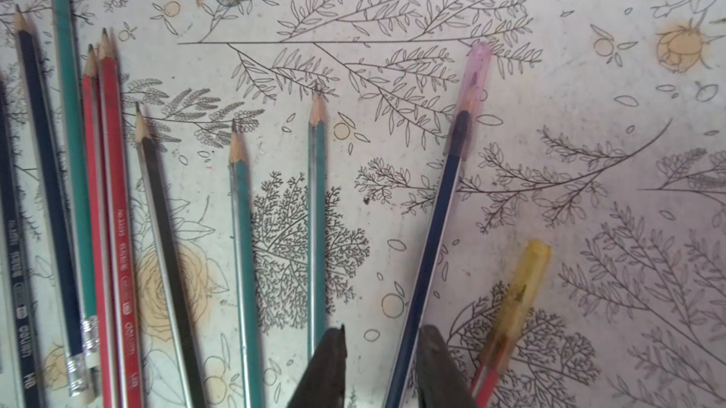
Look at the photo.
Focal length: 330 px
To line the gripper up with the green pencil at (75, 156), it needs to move 14.3 cm to the left.
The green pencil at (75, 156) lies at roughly 15.4 cm from the camera.
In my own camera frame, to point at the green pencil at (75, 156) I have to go up.
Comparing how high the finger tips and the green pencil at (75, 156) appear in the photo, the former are lower.
